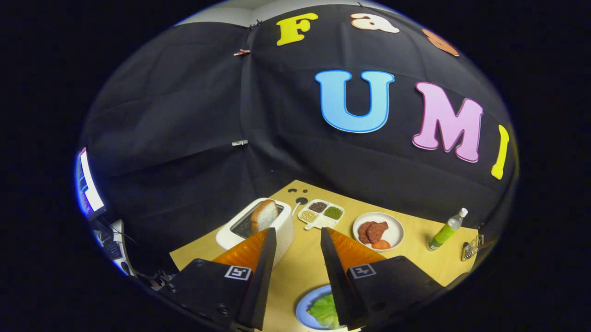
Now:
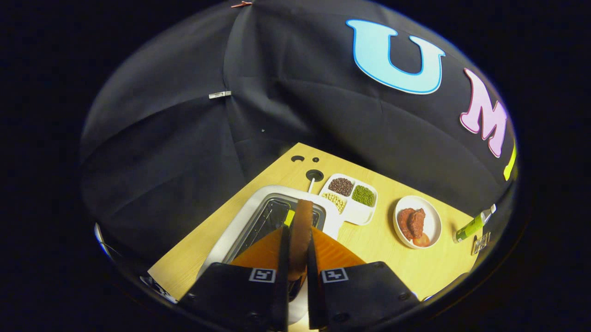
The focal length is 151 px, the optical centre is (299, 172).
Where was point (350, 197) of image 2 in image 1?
[321, 213]
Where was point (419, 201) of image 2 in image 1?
[382, 216]
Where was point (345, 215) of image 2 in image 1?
[314, 224]
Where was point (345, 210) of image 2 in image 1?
[315, 220]
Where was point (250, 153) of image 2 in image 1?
[263, 187]
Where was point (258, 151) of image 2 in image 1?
[269, 186]
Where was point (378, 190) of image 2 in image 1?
[345, 209]
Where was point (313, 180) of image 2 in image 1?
[298, 203]
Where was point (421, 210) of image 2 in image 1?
[383, 222]
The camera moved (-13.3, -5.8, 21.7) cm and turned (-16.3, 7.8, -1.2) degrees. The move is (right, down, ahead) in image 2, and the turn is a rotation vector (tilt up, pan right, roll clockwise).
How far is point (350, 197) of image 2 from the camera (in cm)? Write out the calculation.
Match in image 1: (321, 213)
Lens distortion: too large to triangulate
Depth by eye: about 38.3 cm
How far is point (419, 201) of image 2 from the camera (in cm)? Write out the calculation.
Match in image 1: (382, 216)
Lens distortion: too large to triangulate
Depth by eye: about 36.7 cm
